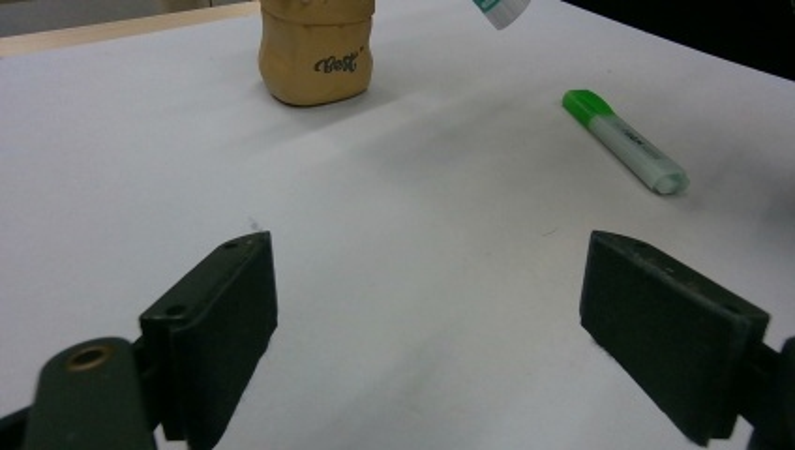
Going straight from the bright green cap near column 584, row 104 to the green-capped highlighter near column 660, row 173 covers 3.5 inches.
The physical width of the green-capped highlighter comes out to 0.9 inches.
